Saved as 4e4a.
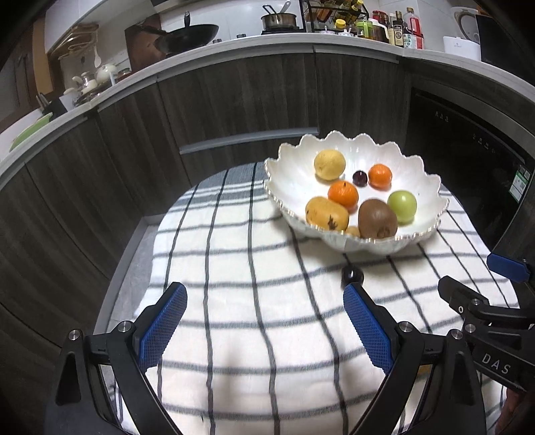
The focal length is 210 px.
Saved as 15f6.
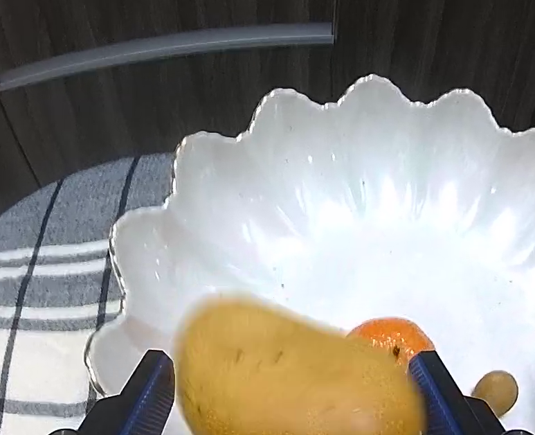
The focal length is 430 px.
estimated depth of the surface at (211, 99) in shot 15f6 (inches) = 27.5
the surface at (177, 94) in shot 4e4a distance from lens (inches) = 24.1
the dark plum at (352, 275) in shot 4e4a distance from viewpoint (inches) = 8.2
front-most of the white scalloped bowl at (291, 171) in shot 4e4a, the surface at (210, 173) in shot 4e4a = white scalloped bowl at (291, 171) in shot 4e4a
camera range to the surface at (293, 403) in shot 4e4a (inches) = 5.3
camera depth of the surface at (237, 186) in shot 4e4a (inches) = 15.6
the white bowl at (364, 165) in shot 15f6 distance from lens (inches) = 10.2
